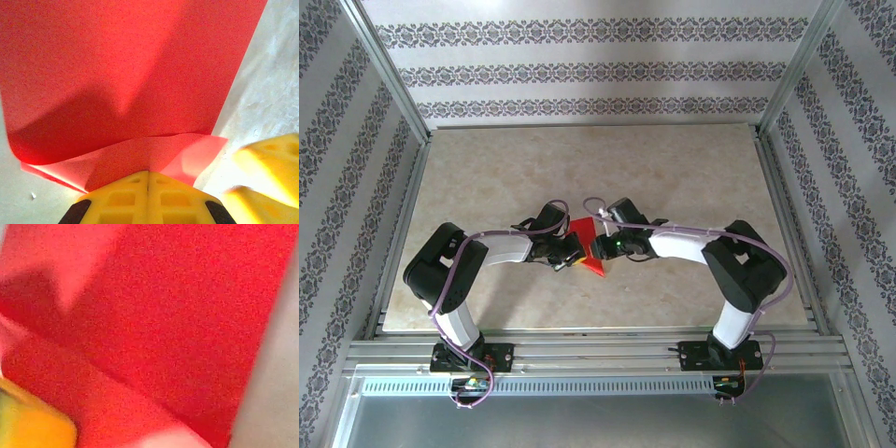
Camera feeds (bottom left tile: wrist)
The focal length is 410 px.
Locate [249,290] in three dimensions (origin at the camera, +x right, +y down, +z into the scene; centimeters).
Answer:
(2.7, -1.2, 10.9)

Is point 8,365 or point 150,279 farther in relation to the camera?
point 8,365

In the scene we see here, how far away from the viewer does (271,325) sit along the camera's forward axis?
4.16 inches

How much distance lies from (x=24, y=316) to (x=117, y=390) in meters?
0.043

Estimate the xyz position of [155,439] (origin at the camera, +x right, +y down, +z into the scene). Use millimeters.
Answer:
(2, 30, 118)

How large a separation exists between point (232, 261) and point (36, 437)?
2.75 inches

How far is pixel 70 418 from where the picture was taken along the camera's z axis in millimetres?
128

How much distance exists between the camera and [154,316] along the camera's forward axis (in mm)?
120

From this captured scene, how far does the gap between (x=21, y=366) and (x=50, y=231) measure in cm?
4.7

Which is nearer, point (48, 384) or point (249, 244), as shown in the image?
point (249, 244)

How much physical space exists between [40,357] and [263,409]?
0.242 ft

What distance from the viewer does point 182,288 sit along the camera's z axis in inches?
4.59

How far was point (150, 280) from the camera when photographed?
121 millimetres

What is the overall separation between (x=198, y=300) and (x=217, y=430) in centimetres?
3.6

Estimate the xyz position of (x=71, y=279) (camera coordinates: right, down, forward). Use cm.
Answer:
(-2.5, -1.8, 13.3)

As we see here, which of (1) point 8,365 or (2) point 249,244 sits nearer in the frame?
(2) point 249,244

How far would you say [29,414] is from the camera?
0.100 meters

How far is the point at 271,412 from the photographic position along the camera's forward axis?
105 mm

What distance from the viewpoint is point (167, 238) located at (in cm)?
11.9

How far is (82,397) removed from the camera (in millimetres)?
129
